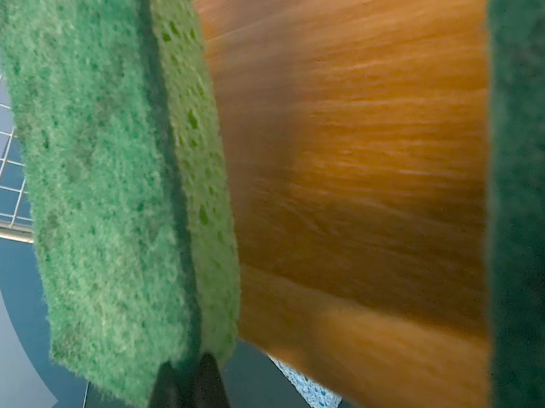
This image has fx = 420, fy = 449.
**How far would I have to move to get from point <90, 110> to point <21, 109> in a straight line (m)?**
0.035 m

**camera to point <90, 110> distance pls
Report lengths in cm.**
8.8 cm

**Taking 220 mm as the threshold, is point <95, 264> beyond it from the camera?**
No

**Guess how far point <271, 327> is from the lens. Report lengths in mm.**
115 mm

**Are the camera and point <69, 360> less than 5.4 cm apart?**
No

